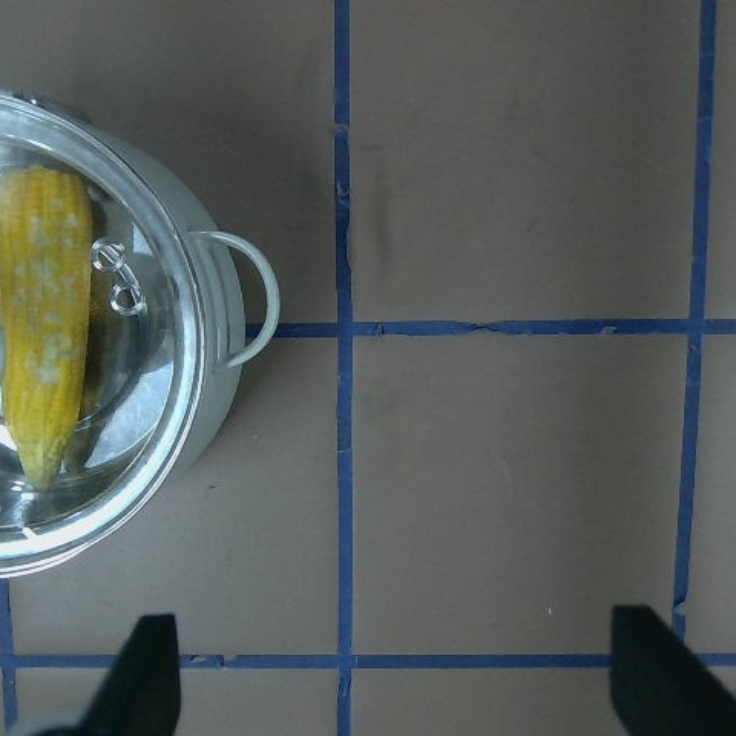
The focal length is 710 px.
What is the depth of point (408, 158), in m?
0.467
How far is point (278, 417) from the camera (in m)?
0.489
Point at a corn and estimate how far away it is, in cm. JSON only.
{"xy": [45, 336], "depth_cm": 39.2}
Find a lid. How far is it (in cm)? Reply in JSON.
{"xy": [151, 462], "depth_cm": 36.6}
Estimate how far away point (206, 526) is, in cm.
49.9
